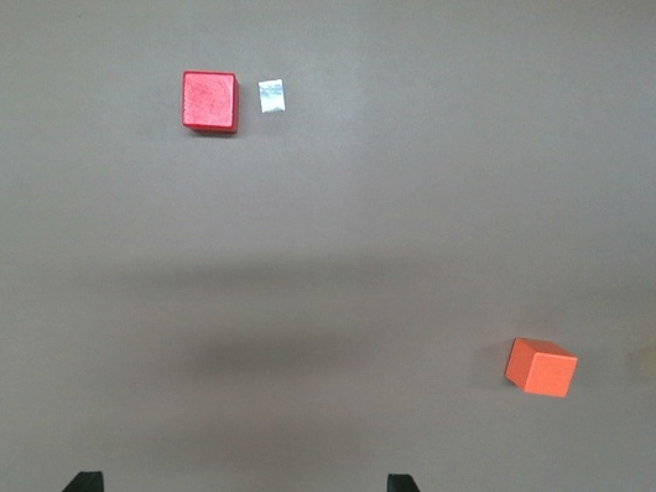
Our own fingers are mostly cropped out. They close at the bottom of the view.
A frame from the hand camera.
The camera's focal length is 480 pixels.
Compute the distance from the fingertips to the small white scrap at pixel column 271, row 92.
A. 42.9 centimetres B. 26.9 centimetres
A. 42.9 centimetres
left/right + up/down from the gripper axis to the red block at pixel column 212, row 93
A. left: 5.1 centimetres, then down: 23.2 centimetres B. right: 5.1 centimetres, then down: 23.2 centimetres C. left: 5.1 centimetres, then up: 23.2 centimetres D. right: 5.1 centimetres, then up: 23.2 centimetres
C. left: 5.1 centimetres, then up: 23.2 centimetres
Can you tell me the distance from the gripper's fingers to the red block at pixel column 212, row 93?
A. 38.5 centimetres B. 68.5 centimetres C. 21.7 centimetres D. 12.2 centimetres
A. 38.5 centimetres
